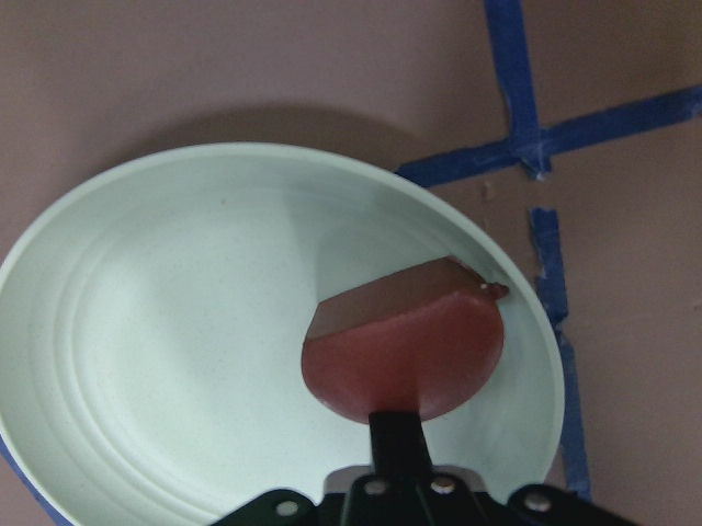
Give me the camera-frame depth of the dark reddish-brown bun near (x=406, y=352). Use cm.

roughly 14.2 cm

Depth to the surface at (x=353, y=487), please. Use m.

roughly 0.114 m

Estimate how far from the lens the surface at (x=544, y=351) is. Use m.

roughly 0.166 m

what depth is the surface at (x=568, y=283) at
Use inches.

roughly 7.0 in

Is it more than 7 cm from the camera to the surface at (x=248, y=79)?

yes

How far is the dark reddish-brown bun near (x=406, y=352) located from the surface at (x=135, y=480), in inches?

roughly 5.6 in

